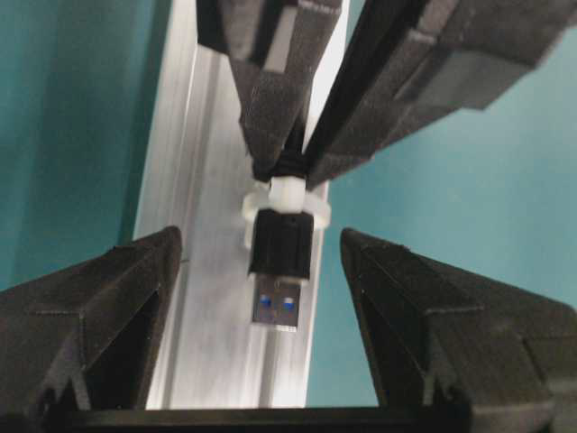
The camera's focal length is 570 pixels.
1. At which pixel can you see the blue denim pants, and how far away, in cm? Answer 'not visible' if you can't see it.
not visible
2. Locate a silver rail and estimate the distance from the camera (cm). Answer 'not visible' if you can't see it.
x=208, y=298, 17.5 cm
3. What's the 3D distance the point at x=71, y=41 to the point at x=328, y=240, in cm?
11.8 cm
